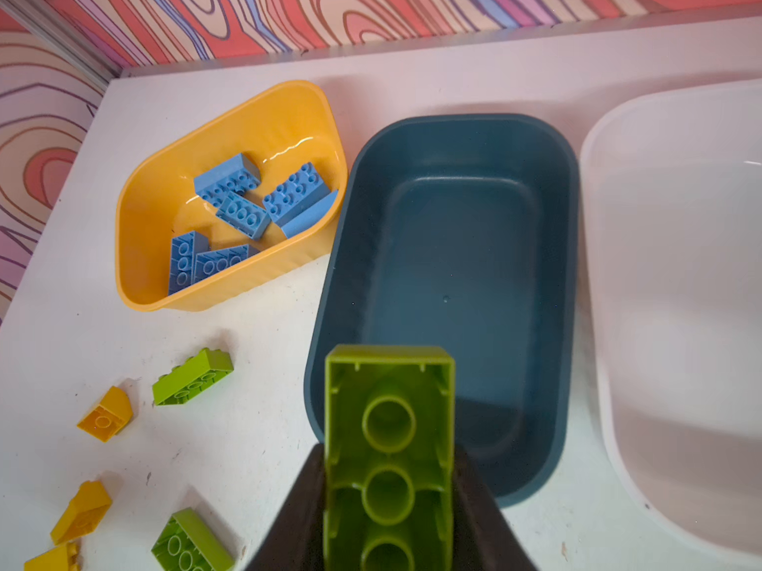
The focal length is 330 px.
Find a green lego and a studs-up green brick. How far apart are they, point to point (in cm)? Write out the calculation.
Green lego: pixel (387, 499), depth ≈ 7.8 cm
Studs-up green brick: pixel (206, 367), depth ≈ 30.0 cm
Offset in the image plane ≈ 16.1 cm
Depth offset = 30.0 - 7.8 = 22.2 cm
Straight-line distance = √(offset in the image plane² + depth offset²) = √(16.1² + 22.2²) = 27.4 cm
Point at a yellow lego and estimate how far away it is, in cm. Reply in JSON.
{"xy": [110, 415], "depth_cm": 33.7}
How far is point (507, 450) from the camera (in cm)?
23.5
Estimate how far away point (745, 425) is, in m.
0.21
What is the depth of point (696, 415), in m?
0.22
